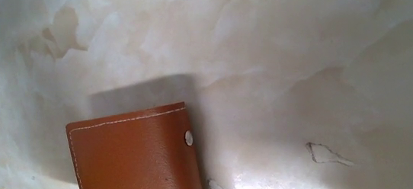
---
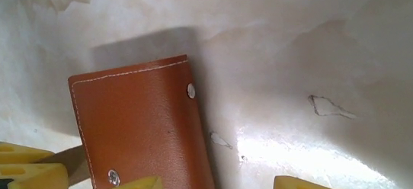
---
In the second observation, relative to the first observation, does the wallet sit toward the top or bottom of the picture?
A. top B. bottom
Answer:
A.
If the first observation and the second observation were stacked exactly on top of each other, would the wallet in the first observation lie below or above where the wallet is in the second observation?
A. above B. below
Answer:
B.
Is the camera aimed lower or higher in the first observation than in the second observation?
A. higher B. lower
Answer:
A.
